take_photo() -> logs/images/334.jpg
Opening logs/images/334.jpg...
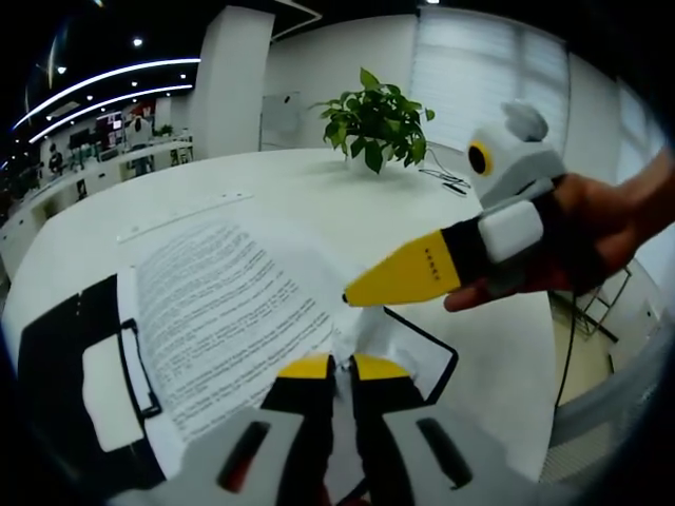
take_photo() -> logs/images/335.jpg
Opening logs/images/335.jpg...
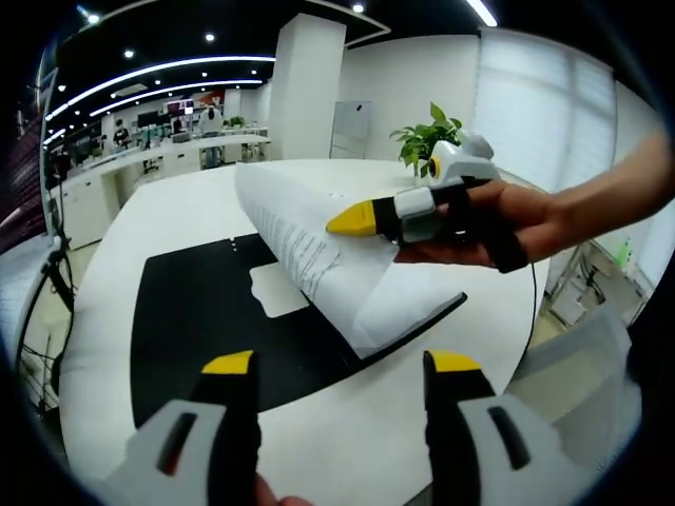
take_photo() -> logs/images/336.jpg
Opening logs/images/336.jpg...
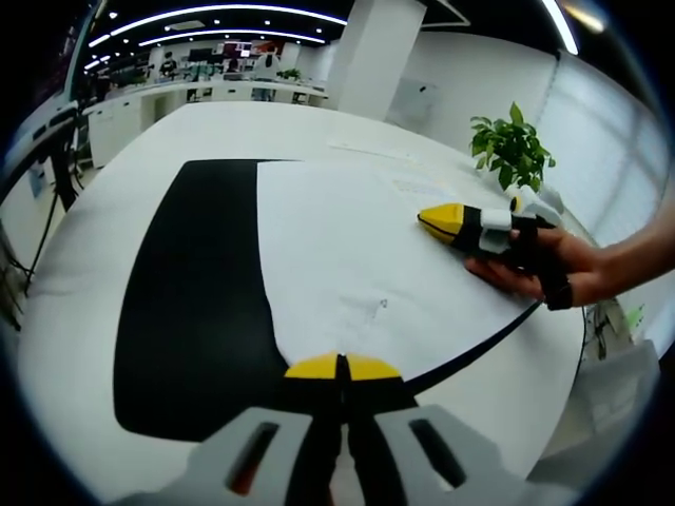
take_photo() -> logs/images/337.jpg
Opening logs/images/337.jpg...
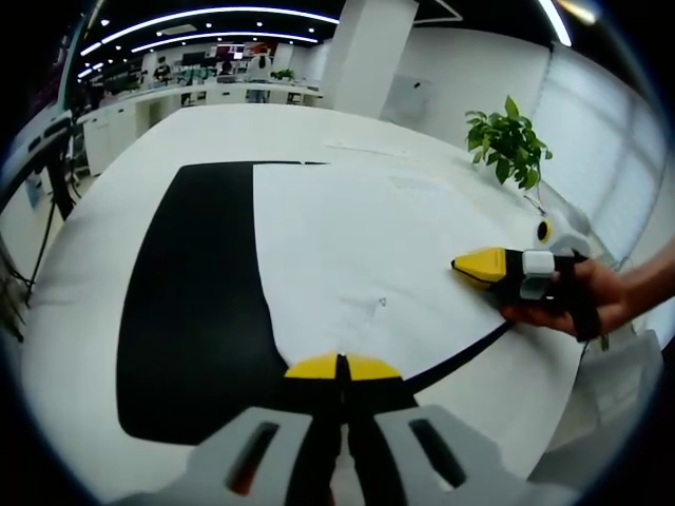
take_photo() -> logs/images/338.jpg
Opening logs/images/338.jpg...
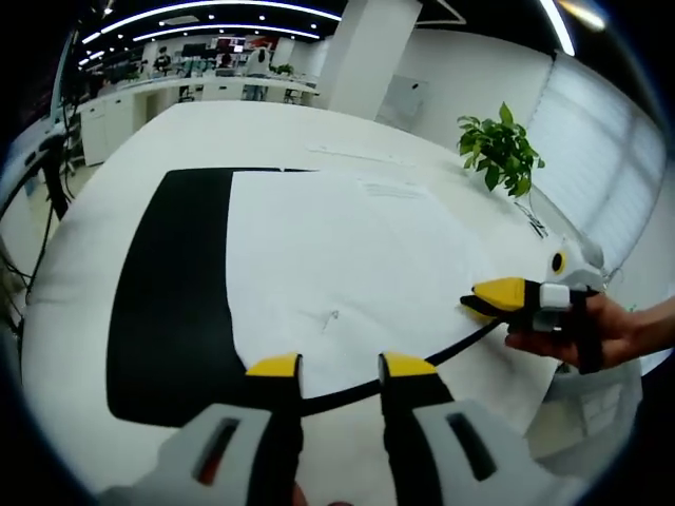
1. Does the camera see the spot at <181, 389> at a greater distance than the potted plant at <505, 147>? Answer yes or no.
No
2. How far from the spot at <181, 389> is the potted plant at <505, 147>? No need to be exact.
40 inches
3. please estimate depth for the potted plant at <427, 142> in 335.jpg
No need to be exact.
29 inches
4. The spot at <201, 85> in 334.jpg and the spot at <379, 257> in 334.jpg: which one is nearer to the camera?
The spot at <379, 257> in 334.jpg
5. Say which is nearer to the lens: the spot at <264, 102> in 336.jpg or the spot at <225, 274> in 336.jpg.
The spot at <225, 274> in 336.jpg
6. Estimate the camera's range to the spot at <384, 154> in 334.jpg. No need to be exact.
26 inches
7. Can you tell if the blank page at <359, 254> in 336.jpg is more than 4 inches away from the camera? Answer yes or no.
Yes
